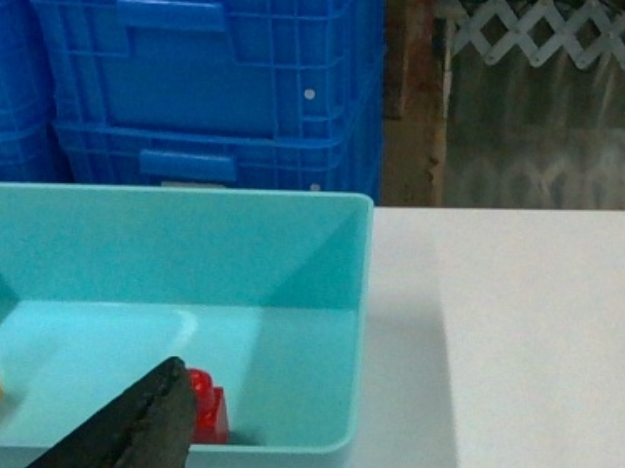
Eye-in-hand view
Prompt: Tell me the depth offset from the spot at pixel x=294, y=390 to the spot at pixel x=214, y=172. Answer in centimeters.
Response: Estimated 27.2 cm.

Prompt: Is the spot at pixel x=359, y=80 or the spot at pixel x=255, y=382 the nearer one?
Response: the spot at pixel x=255, y=382

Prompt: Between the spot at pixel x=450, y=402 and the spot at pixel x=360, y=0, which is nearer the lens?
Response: The spot at pixel x=450, y=402 is the nearer one.

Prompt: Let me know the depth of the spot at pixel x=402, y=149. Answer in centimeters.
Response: Roughly 113.3 cm from the viewpoint.

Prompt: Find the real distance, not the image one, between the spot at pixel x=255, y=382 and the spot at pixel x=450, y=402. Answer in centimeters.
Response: It's about 13.1 cm.

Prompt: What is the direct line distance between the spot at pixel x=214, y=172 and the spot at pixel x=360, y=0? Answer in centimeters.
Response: Somewhere around 25.4 cm.

